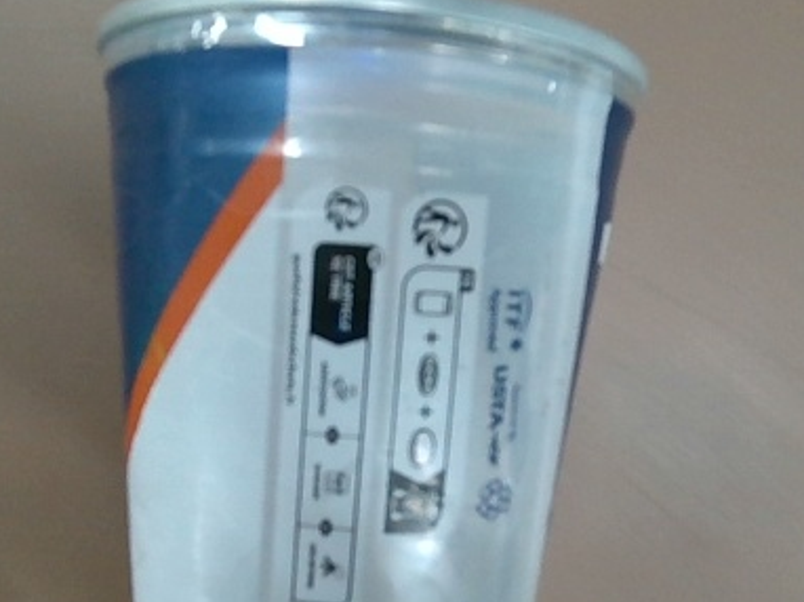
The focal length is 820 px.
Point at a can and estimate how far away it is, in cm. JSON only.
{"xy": [365, 171], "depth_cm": 9.0}
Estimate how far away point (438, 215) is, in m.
0.092
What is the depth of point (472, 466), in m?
0.099
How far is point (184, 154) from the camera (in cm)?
9.2
